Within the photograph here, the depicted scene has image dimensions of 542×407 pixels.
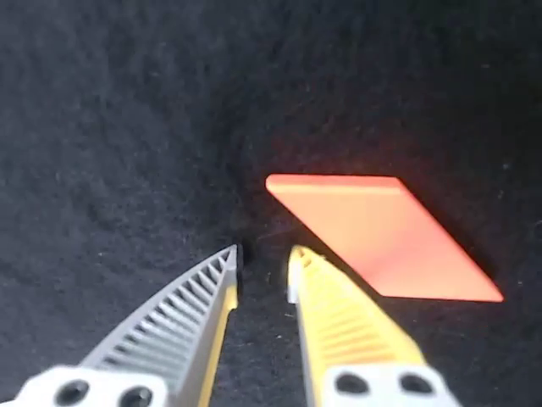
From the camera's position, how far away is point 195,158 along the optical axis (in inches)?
4.61

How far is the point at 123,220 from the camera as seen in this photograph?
13.7 centimetres

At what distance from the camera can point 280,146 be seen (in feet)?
0.368

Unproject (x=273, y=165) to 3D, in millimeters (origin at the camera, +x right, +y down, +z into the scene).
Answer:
(3, -10, 117)

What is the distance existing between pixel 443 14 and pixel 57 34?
9.3 cm

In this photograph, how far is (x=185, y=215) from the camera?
13.3cm

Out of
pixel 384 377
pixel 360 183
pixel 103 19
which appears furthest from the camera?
pixel 360 183

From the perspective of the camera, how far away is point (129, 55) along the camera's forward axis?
3.89 inches

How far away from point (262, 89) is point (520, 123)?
0.222 feet

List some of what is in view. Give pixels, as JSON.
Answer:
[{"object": "orange parallelogram", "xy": [382, 234]}]

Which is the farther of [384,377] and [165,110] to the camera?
[165,110]

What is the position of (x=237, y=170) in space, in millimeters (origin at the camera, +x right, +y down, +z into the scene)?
(-8, -9, 119)

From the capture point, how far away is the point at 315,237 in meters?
0.134

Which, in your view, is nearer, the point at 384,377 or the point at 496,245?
the point at 384,377

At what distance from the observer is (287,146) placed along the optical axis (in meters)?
0.112

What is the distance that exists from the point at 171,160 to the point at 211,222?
0.090ft

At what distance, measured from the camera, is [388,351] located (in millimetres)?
86
